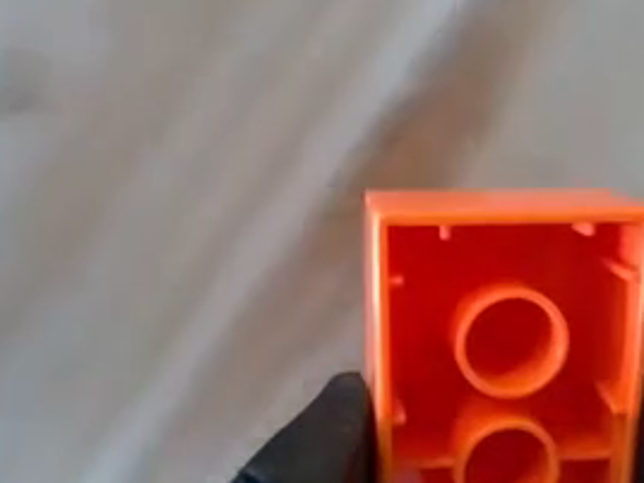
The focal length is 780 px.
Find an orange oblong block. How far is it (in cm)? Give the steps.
Pixel: (505, 270)
Edge pixels: (380, 448), (633, 448)
Size in the image = 633 - 380 = 253 px
True size ≈ 2.9 cm
Distance = focal length · true size / size in the image = 780 · 2.9 / 253 = 8.9 cm
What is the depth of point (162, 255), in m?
0.132
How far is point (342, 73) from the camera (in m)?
0.131
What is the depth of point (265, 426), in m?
0.139
